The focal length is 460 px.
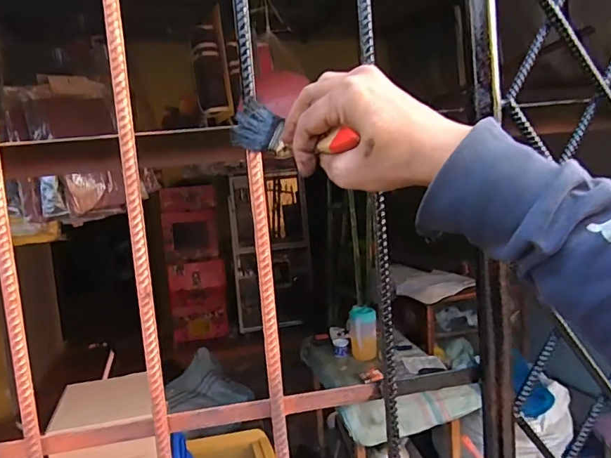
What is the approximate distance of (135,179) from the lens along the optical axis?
16.44 inches

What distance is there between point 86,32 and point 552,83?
1.370m

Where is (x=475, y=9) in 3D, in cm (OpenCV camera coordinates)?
(16.8, -21.9, 47.9)

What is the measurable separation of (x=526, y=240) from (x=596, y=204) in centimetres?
3.7

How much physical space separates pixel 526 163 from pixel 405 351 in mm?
2115

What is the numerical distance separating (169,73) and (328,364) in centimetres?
168.0

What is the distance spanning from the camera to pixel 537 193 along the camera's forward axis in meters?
0.266

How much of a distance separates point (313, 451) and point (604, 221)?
2615 mm

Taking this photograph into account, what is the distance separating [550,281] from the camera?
275mm

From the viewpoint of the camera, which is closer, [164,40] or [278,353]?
[278,353]

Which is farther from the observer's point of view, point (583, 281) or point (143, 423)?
point (143, 423)

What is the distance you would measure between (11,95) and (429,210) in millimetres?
960

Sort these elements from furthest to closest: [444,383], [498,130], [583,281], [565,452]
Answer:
1. [565,452]
2. [444,383]
3. [498,130]
4. [583,281]

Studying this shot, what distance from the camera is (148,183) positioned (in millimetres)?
1075

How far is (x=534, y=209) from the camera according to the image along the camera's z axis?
26.3cm

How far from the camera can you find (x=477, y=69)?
0.478m

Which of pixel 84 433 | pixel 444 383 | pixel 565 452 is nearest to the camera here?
pixel 84 433

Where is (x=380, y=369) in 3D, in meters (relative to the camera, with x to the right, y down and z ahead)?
(0.323, 0.611, 2.051)

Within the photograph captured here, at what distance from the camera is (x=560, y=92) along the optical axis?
57.1 cm

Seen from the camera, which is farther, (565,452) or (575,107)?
(565,452)

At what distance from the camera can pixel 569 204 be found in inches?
10.31

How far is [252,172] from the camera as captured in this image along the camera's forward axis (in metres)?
0.442

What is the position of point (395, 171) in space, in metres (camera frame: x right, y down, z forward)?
(0.058, -0.038, 0.308)
